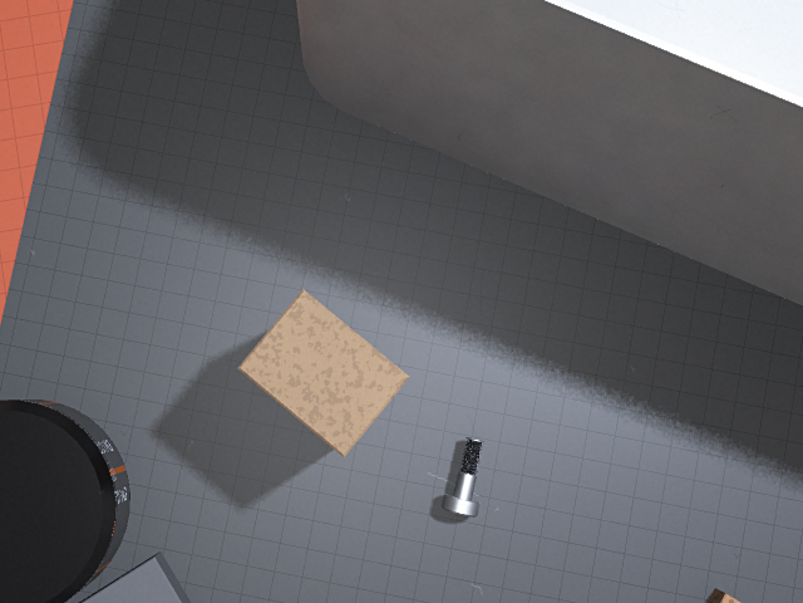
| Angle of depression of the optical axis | 84° |
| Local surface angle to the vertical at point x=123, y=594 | 90° |
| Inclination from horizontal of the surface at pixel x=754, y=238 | 90° |
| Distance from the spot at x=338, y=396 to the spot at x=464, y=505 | 0.10 m |
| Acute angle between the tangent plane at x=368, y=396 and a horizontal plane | 0° |
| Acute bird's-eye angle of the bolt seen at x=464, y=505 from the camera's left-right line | 77° |
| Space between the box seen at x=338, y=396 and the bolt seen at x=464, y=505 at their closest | 0.04 m |
